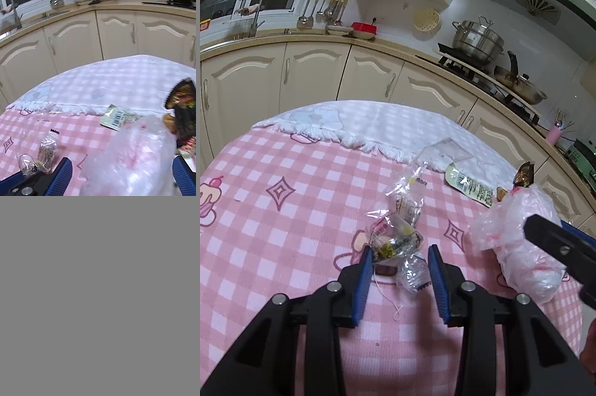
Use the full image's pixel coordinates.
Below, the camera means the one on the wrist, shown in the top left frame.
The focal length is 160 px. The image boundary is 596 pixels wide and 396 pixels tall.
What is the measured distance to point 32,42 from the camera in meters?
0.948

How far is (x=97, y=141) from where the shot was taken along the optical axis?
0.700ft

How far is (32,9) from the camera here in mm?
1309

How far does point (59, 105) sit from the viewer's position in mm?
290

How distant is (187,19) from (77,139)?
740 mm

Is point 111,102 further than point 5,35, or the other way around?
point 5,35

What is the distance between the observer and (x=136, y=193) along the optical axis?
89 millimetres

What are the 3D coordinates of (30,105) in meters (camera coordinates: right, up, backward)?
(-0.144, -0.013, -0.316)

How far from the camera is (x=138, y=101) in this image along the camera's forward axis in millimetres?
258

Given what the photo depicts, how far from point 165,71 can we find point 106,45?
38.89 inches

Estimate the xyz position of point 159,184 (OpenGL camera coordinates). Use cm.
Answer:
(4.1, -6.0, -9.2)

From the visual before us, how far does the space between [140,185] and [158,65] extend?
0.986ft

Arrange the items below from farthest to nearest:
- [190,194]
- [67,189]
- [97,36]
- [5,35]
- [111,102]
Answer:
[97,36] → [5,35] → [111,102] → [67,189] → [190,194]

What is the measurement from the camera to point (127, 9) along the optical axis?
2.859 feet

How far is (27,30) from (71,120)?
2.933 feet

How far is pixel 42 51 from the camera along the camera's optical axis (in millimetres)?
1016

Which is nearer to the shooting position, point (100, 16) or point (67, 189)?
point (67, 189)

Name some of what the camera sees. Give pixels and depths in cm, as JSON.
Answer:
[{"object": "translucent plastic bag", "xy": [128, 179], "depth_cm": 9.8}]
